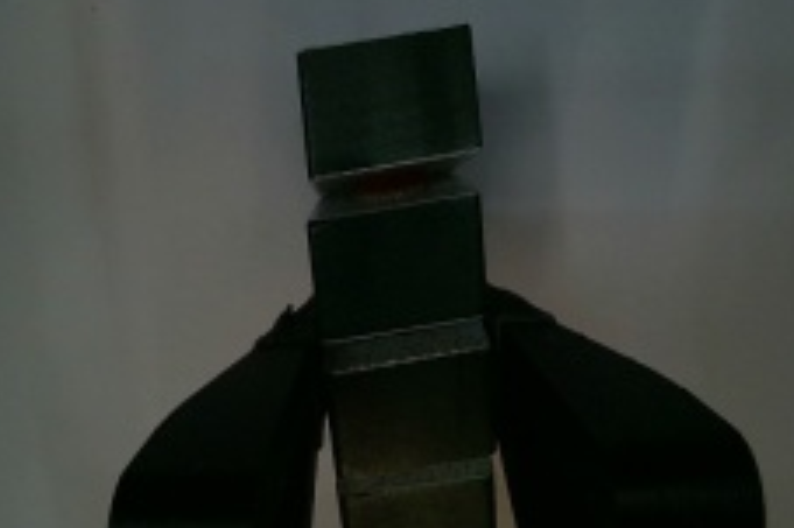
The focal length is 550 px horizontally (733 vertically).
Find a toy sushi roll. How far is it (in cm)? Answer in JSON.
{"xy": [397, 117], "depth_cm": 10.7}
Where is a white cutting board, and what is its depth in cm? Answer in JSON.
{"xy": [134, 54], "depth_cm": 17.6}
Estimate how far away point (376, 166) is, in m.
0.108
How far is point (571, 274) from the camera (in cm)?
16.5
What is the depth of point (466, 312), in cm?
10.9
